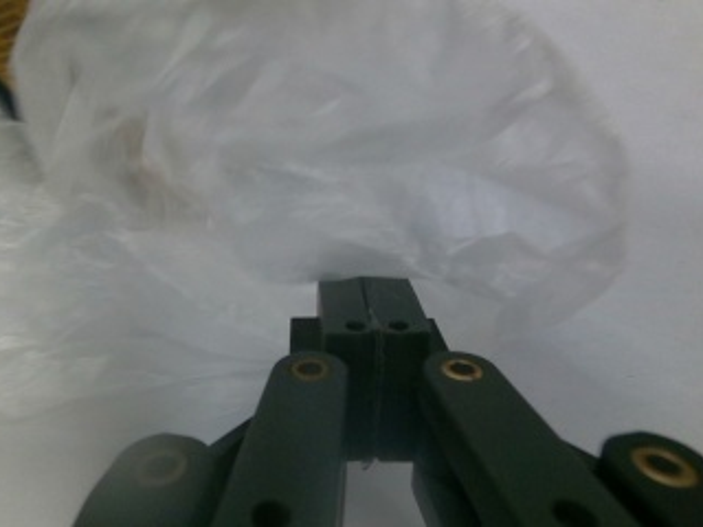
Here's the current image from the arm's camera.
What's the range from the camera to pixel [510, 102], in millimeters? about 173 mm
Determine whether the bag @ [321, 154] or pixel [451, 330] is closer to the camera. pixel [451, 330]
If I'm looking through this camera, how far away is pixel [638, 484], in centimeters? about 5.5 cm
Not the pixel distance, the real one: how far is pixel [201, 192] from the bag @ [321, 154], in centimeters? about 4.2 cm
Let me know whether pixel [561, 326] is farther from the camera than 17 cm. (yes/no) no
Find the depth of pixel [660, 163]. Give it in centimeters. about 16.2 cm
